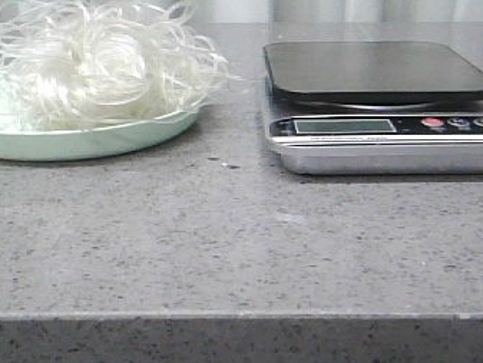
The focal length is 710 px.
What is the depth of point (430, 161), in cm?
36.6
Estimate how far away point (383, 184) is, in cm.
37.4
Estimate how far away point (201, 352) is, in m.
0.264
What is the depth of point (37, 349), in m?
0.262
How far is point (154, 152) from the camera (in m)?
0.421
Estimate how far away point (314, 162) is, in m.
0.364
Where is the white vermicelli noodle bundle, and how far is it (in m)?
(132, 53), 0.396 m
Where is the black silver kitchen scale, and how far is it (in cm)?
(338, 108), 42.0 cm
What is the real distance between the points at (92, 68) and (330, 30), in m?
0.578
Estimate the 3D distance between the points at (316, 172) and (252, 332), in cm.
13.5
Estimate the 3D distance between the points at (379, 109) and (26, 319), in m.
0.242
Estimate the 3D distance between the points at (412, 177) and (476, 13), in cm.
55.2
